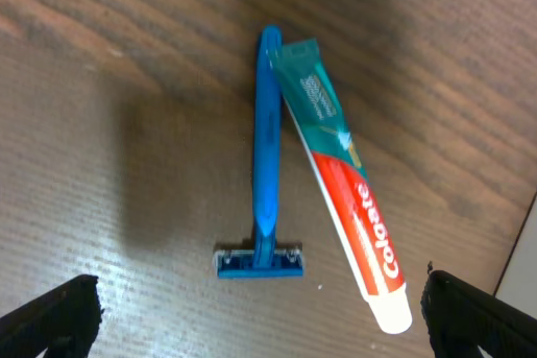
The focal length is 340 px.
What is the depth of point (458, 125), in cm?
18.3
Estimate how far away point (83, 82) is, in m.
0.146
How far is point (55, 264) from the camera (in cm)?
14.9
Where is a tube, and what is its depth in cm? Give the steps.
Pixel: (299, 71)
Edge pixels: (290, 43), (399, 332)
Size in the image = √((399 − 290)² + (332 − 43)²) = 309 px
Physical size ≈ 14.8 cm
Depth = focal length × physical size ÷ size in the image = 340 × 14.8 ÷ 309 = 16.3 cm
